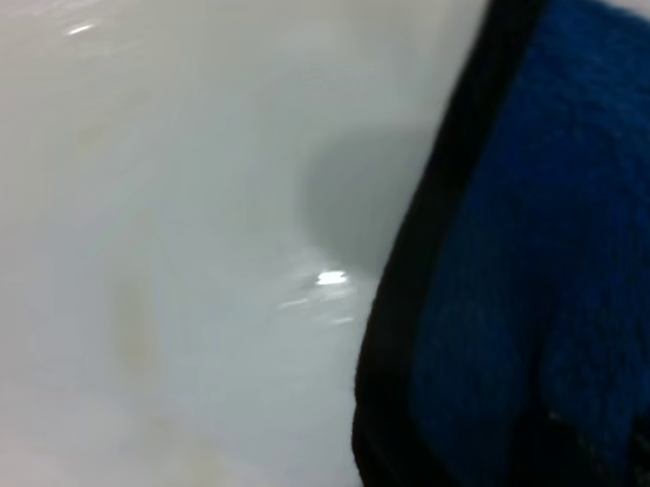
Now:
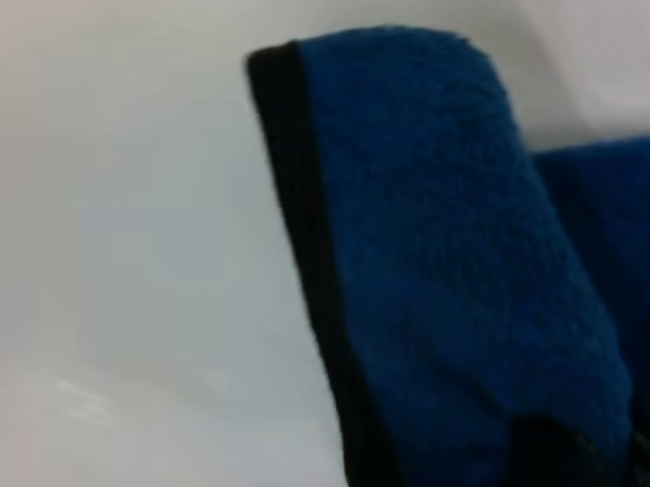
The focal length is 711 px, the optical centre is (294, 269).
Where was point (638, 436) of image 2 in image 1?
on the gripper
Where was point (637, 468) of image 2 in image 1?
on the gripper
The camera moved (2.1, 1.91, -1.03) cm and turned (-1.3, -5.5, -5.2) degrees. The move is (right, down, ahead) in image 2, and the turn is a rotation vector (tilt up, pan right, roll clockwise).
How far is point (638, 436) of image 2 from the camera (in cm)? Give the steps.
Match in image 1: it moves with the camera, so can't triangulate
Depth by eye: about 11.5 cm
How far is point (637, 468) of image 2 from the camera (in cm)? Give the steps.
Match in image 1: it moves with the camera, so can't triangulate
Depth by eye: about 11.4 cm
